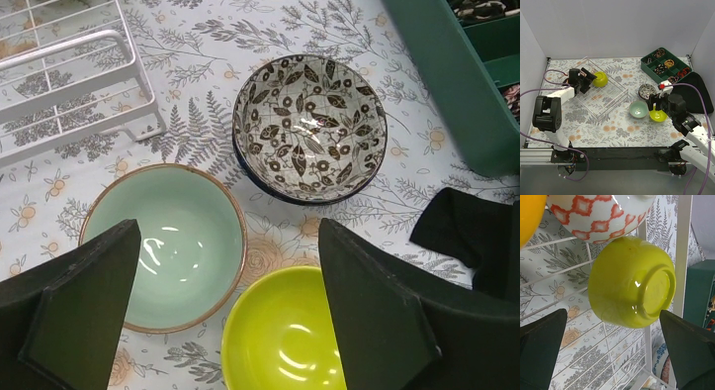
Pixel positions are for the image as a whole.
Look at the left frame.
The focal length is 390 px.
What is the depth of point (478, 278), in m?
0.305
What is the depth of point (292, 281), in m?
0.275
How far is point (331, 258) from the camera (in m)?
0.132
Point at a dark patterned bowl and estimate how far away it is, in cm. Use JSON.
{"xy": [310, 127], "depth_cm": 33.8}
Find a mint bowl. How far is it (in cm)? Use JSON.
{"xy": [167, 243], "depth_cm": 32.2}
